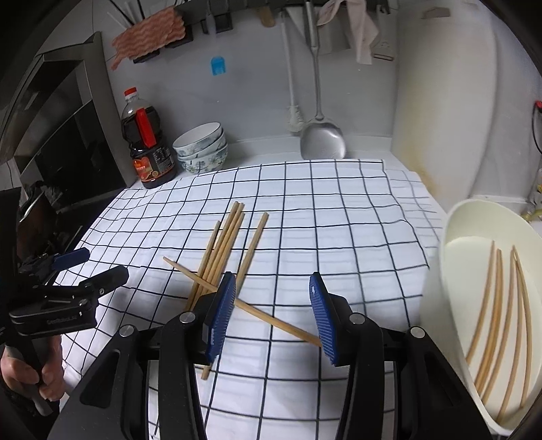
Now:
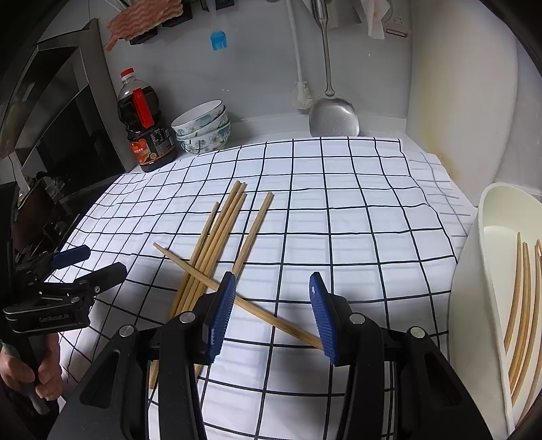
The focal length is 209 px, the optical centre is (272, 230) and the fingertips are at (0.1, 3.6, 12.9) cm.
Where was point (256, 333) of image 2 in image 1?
[256, 331]
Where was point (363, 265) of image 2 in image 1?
[345, 275]
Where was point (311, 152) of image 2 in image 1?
[301, 174]
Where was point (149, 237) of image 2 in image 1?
[157, 251]
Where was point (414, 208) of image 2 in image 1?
[392, 224]
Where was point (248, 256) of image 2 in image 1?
[248, 268]
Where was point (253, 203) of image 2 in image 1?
[250, 222]
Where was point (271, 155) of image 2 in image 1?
[265, 177]
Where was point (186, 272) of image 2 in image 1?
[195, 282]
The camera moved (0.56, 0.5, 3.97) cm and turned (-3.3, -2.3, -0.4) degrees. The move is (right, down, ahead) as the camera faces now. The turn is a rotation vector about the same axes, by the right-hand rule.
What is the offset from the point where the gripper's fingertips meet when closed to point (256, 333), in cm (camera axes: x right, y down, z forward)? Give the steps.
In image 1: (256, 331)
Lens distortion: too large to triangulate
Estimated depth ≈ 15.5 cm
Right of the camera ≈ -1.3 cm
Down from the camera ≈ 8.3 cm
Offset = (right, down, depth) - fingertips = (-1.3, 8.3, 15.5) - (0.1, 3.6, 12.9) = (-1.4, 4.7, 2.6) cm
Between the fingers? no
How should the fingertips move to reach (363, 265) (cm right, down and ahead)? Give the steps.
In image 1: (345, 275)
Lens distortion: too large to triangulate
Estimated depth ≈ 18.2 cm
Right of the camera ≈ 8.6 cm
Down from the camera ≈ 3.3 cm
Offset = (right, down, depth) - fingertips = (8.6, 3.3, 18.2) - (0.1, 3.6, 12.9) = (8.5, -0.3, 5.3) cm
Between the fingers? no
